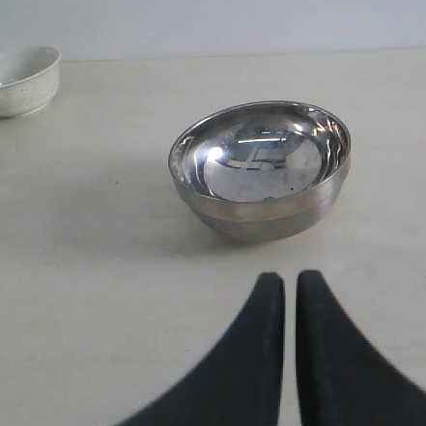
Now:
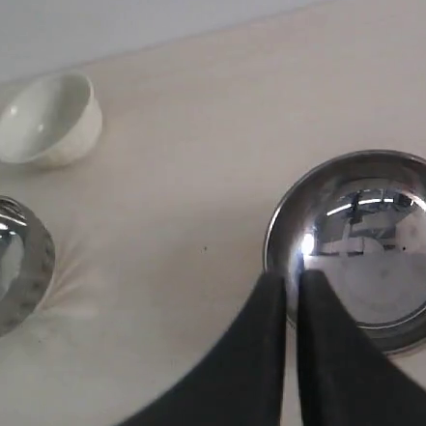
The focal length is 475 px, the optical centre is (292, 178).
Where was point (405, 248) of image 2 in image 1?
[291, 167]
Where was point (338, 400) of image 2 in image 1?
on the gripper
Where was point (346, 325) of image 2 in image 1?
on the gripper
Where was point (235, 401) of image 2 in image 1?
on the gripper
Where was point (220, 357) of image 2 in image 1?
on the gripper
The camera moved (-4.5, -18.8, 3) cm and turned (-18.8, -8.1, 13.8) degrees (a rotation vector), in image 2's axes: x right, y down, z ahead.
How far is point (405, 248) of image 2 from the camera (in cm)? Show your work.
Match in image 1: (291, 167)
Lens distortion: small
Corrected for the turn = (291, 167) rotated by (18.8, 8.1, -13.8) degrees = (338, -4)
Disparity in y = -4 - 248 = -252 px
Pixels from centre = -4 - 178 = -182 px
Depth = (focal length * move down - pixels from centre * move ahead) / disparity = (475 * (-18.8) - (-182) * 3) / (-252) = (-8930 - (-546)) / (-252) = -8384 / (-252) = 33.3 cm
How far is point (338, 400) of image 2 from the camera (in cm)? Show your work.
Match in image 1: it moves with the camera, so can't triangulate
Depth by eye: about 6.6 cm
